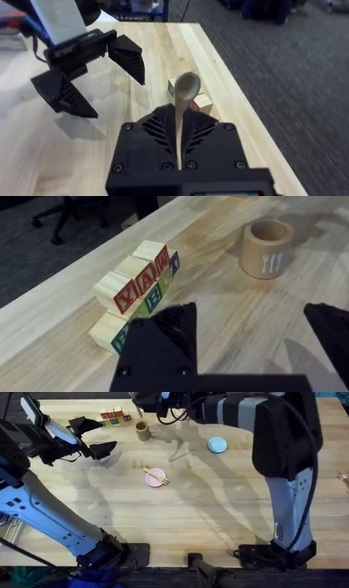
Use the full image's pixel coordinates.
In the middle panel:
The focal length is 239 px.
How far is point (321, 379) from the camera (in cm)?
22.7
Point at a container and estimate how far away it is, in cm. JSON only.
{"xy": [266, 248], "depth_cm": 27.9}
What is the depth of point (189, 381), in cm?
10.0
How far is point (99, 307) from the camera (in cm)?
30.8
